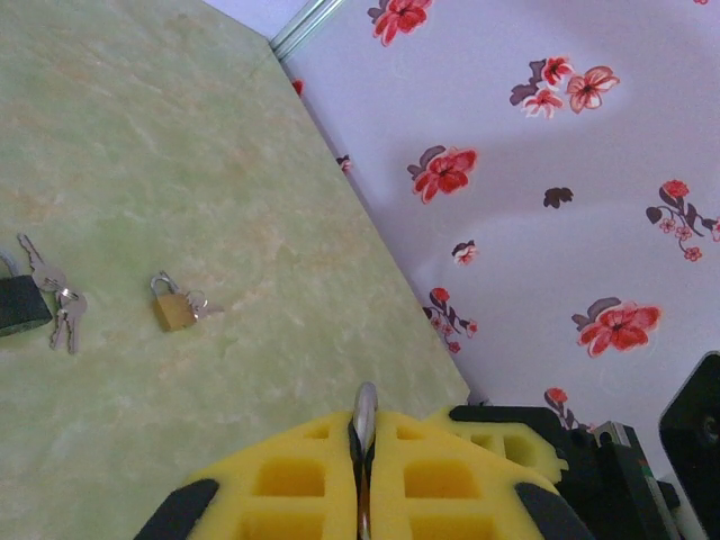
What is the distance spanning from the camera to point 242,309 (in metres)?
0.381

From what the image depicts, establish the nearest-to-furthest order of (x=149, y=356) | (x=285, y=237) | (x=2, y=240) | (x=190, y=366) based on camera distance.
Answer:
(x=2, y=240) < (x=149, y=356) < (x=190, y=366) < (x=285, y=237)

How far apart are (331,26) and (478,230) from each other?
44.8cm

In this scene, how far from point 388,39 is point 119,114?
20.29 inches

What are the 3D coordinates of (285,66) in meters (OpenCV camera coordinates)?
(-0.140, -0.380, 0.825)

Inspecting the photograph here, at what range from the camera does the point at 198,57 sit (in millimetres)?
548

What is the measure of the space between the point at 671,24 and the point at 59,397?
2.614 ft

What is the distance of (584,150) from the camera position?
25.80 inches

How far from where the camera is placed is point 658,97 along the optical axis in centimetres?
61.2

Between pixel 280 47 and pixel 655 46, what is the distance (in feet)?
1.956

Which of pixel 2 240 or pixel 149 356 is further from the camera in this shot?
pixel 149 356

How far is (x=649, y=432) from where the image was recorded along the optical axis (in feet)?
2.183

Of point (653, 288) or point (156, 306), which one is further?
point (653, 288)

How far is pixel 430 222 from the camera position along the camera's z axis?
759 mm

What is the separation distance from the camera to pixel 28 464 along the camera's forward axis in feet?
0.684

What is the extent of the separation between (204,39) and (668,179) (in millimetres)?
670

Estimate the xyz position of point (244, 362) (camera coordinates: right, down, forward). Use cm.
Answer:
(-9.2, 7.4, 35.2)

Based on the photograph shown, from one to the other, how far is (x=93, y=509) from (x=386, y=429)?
0.720 ft

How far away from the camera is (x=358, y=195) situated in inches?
31.65

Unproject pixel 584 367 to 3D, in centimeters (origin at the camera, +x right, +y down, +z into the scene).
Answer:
(35.3, 15.4, 69.1)

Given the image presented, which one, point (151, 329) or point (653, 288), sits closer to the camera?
point (151, 329)

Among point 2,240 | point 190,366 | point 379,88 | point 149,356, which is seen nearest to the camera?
point 2,240

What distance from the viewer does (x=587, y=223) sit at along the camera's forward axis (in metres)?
0.666
